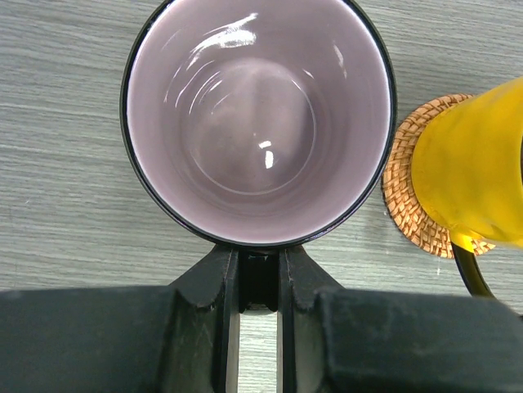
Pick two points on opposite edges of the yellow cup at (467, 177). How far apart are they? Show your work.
Real size ~ 8.4 cm
Endpoints: (467, 100), (467, 250)
Size in the image = 250 - 100 = 150 px
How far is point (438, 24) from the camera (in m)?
0.207
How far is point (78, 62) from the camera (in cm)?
18.5
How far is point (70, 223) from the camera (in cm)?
18.8
